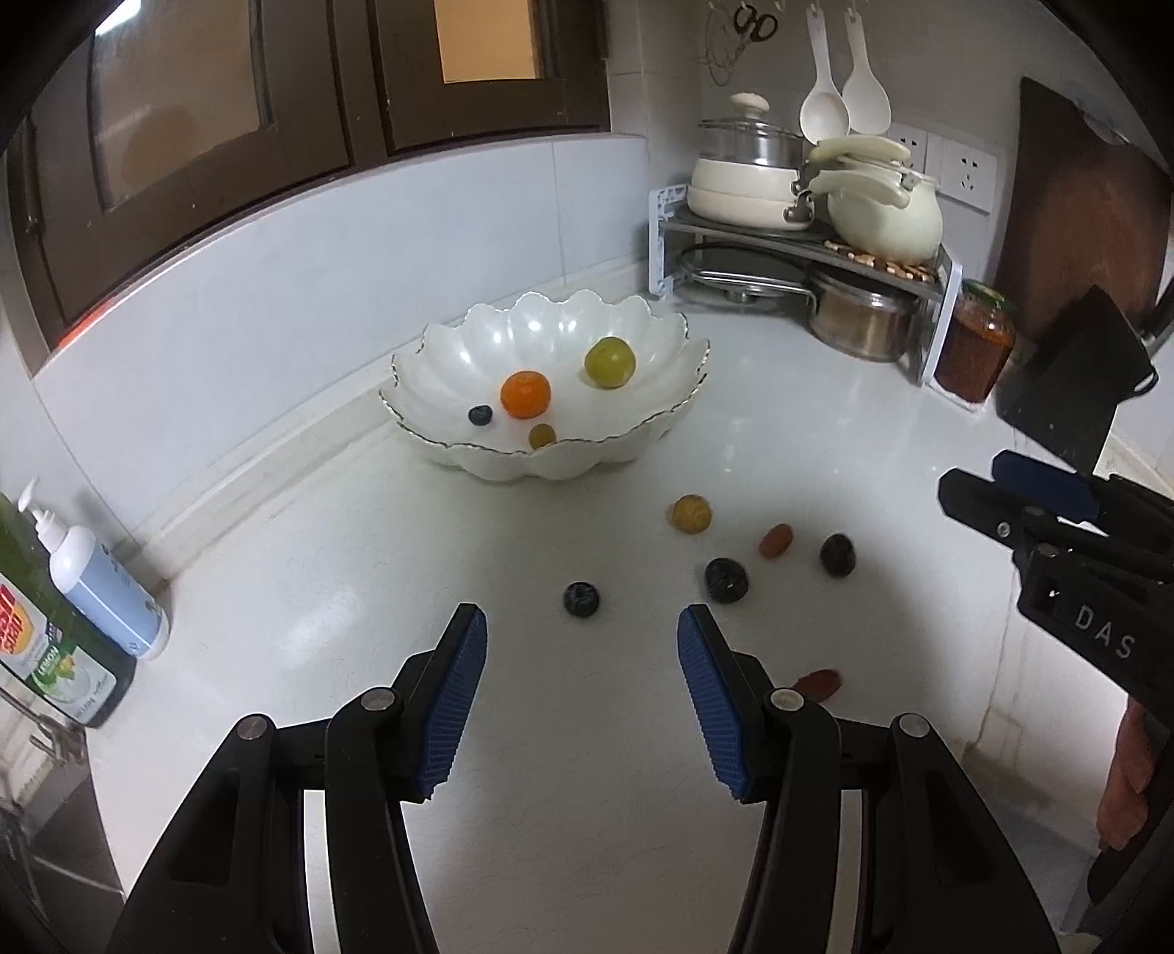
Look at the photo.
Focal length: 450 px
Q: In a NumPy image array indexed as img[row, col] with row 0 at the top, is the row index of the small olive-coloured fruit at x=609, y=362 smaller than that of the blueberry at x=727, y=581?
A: Yes
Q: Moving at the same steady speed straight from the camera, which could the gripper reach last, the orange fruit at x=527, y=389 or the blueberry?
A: The orange fruit
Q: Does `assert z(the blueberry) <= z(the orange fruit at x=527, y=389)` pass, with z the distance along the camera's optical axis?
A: Yes
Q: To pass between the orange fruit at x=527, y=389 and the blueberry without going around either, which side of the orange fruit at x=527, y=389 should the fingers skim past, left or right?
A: Right
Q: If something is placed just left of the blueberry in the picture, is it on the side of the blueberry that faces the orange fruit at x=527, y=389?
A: Yes
